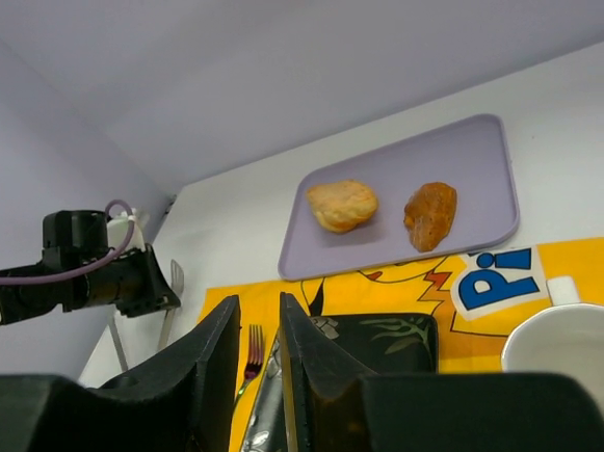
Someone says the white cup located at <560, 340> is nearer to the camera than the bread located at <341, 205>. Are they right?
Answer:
Yes.
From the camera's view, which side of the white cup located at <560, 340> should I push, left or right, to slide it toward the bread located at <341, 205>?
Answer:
Right.
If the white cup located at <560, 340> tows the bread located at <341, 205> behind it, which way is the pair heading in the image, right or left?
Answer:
Right.
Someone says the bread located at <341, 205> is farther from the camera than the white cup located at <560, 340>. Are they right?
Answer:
Yes.
